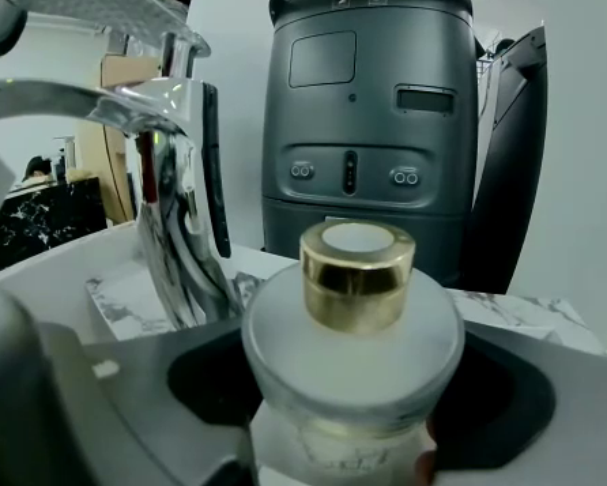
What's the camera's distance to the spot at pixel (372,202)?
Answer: About 40.6 centimetres
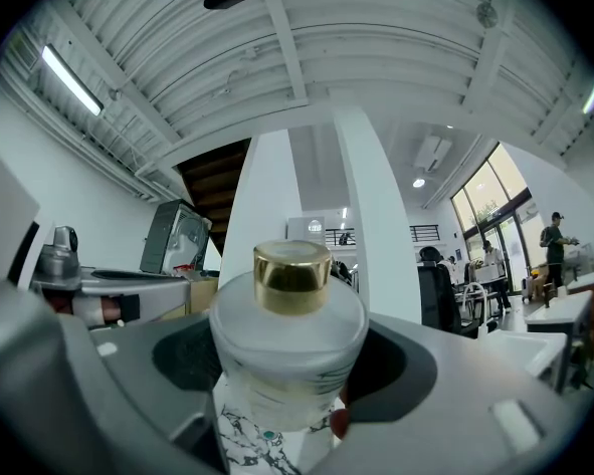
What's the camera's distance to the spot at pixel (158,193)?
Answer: About 215.6 centimetres
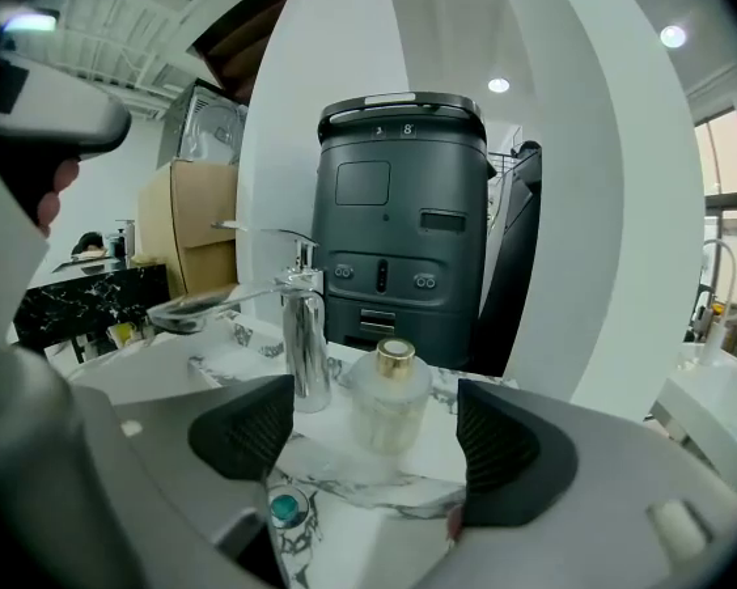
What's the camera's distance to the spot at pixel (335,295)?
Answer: About 58.8 centimetres
